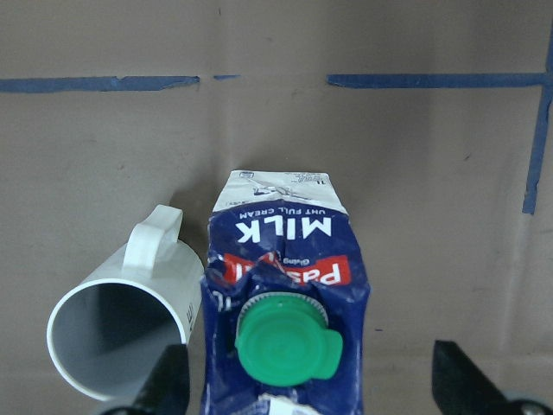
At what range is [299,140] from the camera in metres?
0.306

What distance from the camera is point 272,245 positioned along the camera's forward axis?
0.170 metres

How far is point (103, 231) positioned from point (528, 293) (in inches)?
14.21

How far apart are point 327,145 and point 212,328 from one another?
19.6 cm

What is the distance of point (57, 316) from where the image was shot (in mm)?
233

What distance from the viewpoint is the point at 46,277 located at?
1.085ft

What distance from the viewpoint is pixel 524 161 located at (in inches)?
12.43

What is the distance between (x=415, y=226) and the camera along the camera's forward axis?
0.327 metres

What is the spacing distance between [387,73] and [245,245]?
0.194 metres

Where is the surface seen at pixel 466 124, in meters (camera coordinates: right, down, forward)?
(0.144, -0.064, 0.307)

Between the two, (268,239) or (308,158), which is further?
(308,158)

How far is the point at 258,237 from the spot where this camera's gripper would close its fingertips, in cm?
5.1

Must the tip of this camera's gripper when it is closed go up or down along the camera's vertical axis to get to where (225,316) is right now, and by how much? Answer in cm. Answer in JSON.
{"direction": "up", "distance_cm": 1.9}

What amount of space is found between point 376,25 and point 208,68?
12.4 centimetres

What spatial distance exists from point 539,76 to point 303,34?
0.590 ft

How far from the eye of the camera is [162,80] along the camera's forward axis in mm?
292

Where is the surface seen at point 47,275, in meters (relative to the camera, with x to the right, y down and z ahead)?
(-0.190, 0.055, 0.331)

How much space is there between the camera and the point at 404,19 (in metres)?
0.285

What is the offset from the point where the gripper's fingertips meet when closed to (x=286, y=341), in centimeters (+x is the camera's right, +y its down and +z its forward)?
(-0.9, -1.2, -2.2)

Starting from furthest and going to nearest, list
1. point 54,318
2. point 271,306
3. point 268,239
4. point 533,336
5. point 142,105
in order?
point 533,336 → point 142,105 → point 54,318 → point 268,239 → point 271,306

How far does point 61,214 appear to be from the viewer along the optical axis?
31.7 cm

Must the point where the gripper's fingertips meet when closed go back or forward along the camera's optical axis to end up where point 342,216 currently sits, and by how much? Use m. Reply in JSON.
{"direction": "forward", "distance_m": 0.024}

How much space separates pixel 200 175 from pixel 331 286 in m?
0.187

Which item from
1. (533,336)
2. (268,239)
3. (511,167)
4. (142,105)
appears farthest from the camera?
(533,336)

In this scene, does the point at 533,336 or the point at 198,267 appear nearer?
the point at 198,267

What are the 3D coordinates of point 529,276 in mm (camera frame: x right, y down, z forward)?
(214, 57, 341)

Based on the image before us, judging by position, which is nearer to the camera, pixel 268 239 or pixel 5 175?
pixel 268 239
